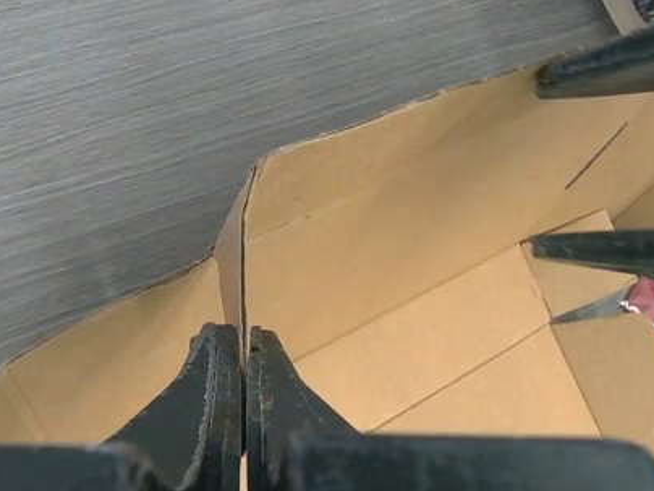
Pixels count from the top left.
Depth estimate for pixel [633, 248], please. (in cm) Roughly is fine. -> 16
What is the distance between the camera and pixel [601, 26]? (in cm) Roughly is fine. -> 53
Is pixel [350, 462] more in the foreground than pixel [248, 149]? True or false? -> true
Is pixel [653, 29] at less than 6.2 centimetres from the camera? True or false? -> false
